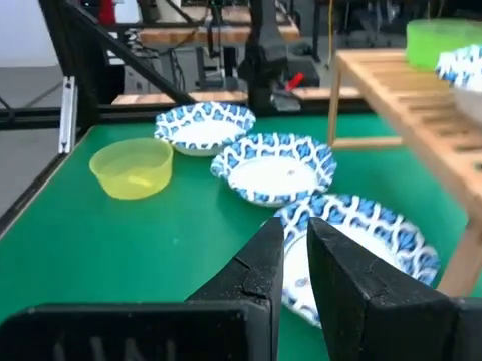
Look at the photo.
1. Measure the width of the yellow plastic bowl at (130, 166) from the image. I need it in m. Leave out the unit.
0.119
